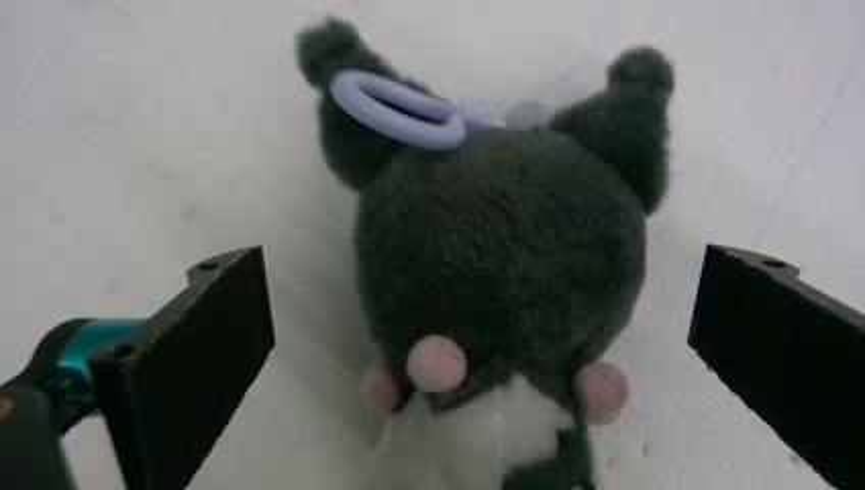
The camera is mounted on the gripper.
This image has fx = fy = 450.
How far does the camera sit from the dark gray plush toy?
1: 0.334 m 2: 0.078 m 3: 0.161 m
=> 2
